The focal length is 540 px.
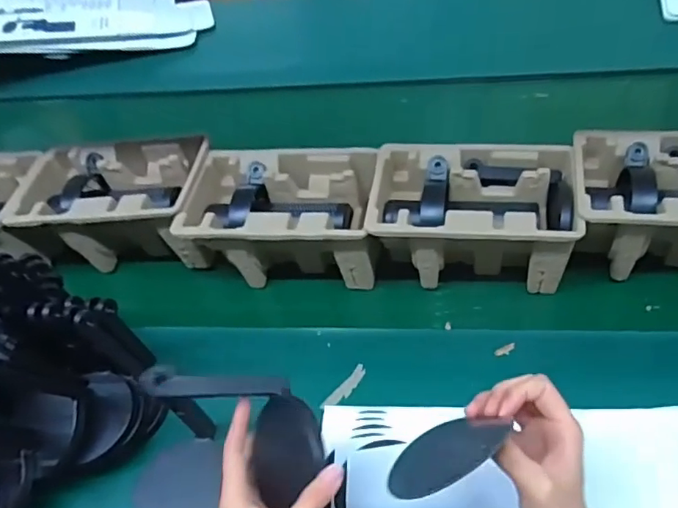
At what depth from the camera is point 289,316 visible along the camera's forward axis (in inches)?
27.93

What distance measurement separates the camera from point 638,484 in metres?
0.50

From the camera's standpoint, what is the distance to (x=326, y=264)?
2.260 feet

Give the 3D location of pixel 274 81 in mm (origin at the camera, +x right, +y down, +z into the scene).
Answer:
(-112, -310, 1082)

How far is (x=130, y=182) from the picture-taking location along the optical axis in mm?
748

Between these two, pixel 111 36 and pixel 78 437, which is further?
pixel 111 36

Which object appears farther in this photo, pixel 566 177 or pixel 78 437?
pixel 566 177

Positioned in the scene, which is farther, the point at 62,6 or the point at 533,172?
the point at 62,6

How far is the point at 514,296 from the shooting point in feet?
2.00

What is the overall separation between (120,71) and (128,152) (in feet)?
1.71

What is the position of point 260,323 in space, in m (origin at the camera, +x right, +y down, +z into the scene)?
(-0.100, 0.097, 0.729)

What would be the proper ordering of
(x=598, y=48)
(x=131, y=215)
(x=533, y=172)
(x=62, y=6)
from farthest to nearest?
(x=62, y=6) > (x=598, y=48) > (x=131, y=215) > (x=533, y=172)

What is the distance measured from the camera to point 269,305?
28.20 inches

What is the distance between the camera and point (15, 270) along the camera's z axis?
58.1cm

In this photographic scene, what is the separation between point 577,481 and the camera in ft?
1.08

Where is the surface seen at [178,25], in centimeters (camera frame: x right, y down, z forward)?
(-31.4, -45.1, 122.4)

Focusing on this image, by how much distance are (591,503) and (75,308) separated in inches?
22.50

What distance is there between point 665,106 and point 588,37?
26.8 cm

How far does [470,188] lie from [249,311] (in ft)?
1.08

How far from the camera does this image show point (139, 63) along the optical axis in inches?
47.25

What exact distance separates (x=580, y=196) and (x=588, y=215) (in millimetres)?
26

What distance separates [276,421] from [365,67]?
853 mm

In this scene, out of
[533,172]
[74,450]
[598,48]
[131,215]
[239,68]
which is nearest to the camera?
[74,450]
